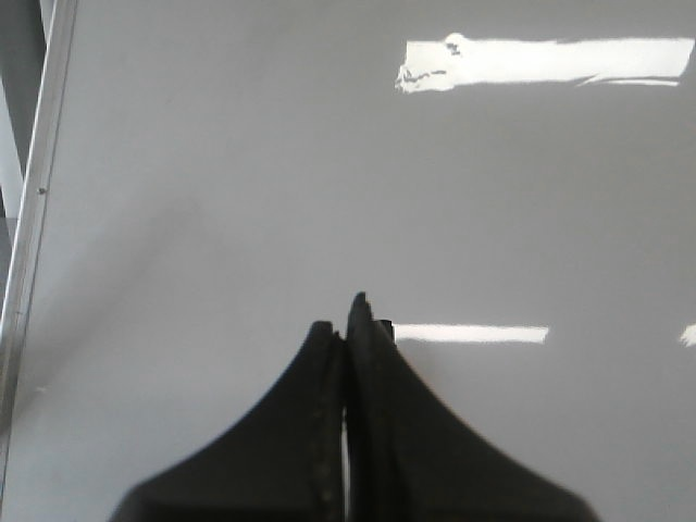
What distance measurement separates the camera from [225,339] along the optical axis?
446mm

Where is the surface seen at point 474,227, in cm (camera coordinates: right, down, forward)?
(11.0, -1.0, 46.7)

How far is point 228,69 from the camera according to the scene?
0.499 metres

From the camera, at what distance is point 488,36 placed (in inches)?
19.76

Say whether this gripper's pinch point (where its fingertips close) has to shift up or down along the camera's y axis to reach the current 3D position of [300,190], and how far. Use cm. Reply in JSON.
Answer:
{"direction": "up", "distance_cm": 7.6}

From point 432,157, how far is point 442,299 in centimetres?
12.8

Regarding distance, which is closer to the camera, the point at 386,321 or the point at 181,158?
the point at 386,321

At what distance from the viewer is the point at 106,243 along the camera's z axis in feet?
1.525

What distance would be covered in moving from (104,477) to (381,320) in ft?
0.814

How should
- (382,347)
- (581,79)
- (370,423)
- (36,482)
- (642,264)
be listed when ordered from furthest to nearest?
(581,79) → (642,264) → (36,482) → (382,347) → (370,423)

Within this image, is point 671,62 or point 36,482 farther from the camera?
point 671,62

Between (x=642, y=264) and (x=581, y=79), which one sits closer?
(x=642, y=264)

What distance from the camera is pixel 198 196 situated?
474mm

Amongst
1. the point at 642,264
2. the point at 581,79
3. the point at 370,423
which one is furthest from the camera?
the point at 581,79

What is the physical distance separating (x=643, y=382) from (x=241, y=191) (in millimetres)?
370

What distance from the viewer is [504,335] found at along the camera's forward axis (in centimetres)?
44.7

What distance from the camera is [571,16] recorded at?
0.504 meters

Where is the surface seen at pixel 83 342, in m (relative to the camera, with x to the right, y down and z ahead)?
(-0.219, 0.085, 0.445)

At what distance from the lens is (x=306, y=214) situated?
0.470 metres

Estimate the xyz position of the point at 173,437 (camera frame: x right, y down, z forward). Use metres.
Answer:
(-0.139, 0.158, 0.428)

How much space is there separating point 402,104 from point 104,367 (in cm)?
34.0

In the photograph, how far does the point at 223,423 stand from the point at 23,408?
0.527 ft

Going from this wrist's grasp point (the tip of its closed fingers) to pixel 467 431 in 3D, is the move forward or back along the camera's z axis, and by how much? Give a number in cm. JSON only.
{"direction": "back", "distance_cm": 4.5}

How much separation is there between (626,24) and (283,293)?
0.400m

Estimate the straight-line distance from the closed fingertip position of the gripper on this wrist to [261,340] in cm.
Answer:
34.2

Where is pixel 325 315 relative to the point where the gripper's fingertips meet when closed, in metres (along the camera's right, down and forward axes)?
(-0.019, 0.032, 0.334)

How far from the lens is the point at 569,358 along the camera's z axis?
44.3cm
